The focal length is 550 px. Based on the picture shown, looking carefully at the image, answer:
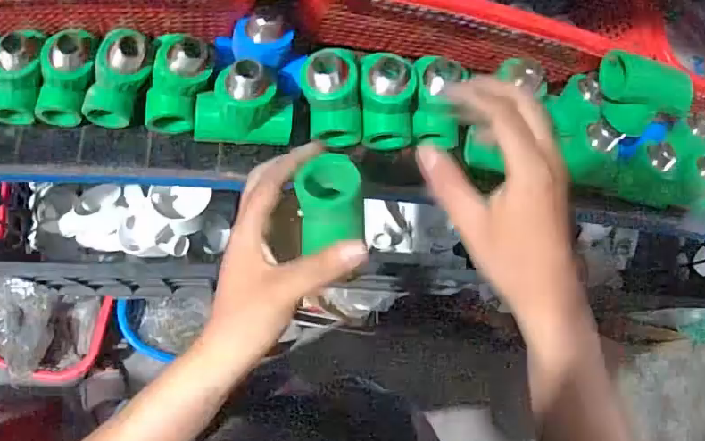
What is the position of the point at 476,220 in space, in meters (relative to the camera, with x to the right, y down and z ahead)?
(0.062, -0.001, 0.273)

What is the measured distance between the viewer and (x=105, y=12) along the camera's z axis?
1.052ft

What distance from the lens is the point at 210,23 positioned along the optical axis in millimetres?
347

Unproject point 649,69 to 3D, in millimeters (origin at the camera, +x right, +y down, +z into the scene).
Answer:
(203, -106, 325)

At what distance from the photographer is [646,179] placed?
413 millimetres

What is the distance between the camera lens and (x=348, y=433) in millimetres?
357

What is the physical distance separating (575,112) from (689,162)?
12.2 cm

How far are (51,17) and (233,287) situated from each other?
0.738 ft

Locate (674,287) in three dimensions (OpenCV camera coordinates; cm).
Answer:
(60.7, 10.9, 89.8)

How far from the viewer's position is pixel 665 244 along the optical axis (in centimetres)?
83.4

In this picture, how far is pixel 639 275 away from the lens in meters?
0.883

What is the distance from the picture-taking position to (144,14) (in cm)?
33.2

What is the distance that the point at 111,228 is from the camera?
580 millimetres

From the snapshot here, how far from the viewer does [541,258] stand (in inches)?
10.71
